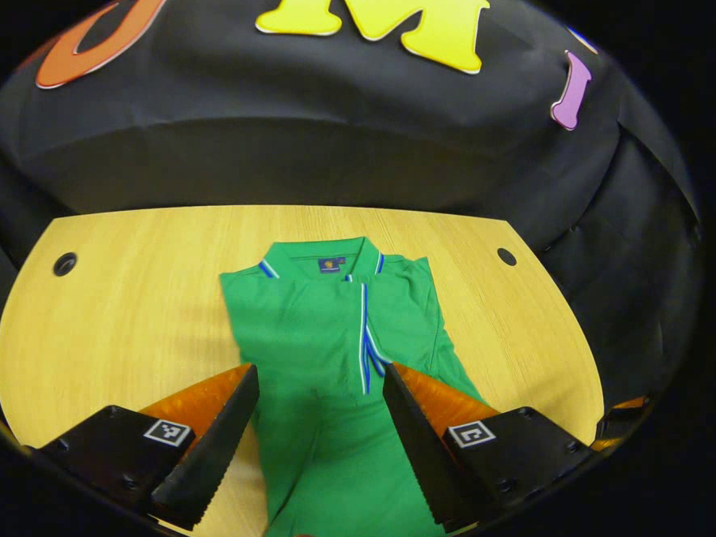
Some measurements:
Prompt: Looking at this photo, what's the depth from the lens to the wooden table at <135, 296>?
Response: Estimated at 9 inches.

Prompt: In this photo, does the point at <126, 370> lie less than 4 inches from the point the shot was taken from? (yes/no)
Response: No.

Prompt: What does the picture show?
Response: A gripper with black and orange fingers is over a green polo shirt laid on a light wooden table, with a black covering decorated with colourful letters behind it.

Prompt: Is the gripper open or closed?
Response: It is open.

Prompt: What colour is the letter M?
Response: The letter M is yellow.

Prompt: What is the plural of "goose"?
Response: Geese

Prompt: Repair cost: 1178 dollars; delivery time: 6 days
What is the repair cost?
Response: 1178 dollars

